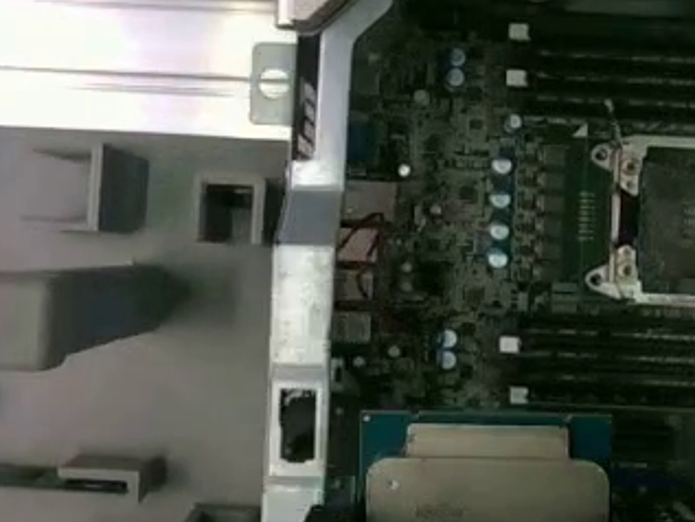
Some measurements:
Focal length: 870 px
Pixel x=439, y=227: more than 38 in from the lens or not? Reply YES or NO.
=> NO
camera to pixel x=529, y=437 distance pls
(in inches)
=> Somewhere near 6.0 in.
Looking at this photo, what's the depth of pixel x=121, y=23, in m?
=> About 0.416 m from the camera.
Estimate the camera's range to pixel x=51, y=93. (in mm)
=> Roughly 419 mm from the viewpoint.
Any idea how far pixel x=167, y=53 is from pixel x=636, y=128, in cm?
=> Roughly 22.1 cm in a straight line.
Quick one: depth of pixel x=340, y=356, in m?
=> Looks like 0.382 m.
